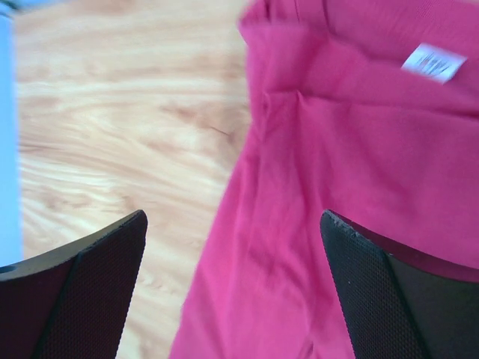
Prompt: Would the gripper's fingertips be short of the pink t-shirt at (356, 136) after a 5.3 inches push forward?
Response: Nope

Prompt: Which is it in the photo: is the small white label to the left or to the right of the pink t-shirt at (356, 136)?
Response: right

Prompt: In the camera image, is the pink t-shirt at (356, 136) up or down from the small white label?
Response: down

Prompt: Can you tell me whether moving the gripper 2 inches forward would leave its fingertips short of the small white label?
Response: Yep

